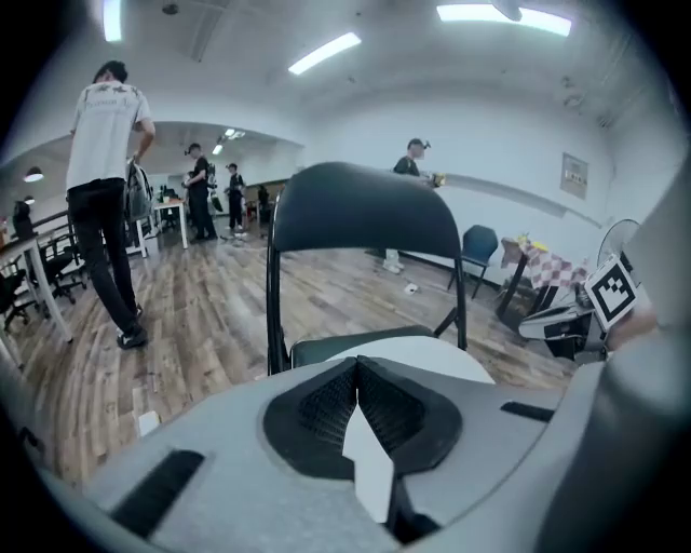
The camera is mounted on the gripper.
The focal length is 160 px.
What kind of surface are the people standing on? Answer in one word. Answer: Floor
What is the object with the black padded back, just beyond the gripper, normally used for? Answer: Sitting on
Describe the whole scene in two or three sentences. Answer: A gripper with dark jaws is in the foreground, facing a black folding chair in a bright indoor room with white walls. Several people are standing or walking around, including one in a white shirt on the left and others in dark clothes and caps. Tables and more chairs are on the left, and a table with a checked cloth is on the right.
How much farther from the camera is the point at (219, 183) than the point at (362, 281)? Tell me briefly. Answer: by 3.05 meters
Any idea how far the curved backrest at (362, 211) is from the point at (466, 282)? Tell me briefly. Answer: Best guess: 2.43 meters.
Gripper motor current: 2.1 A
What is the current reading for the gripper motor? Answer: 2.1 A
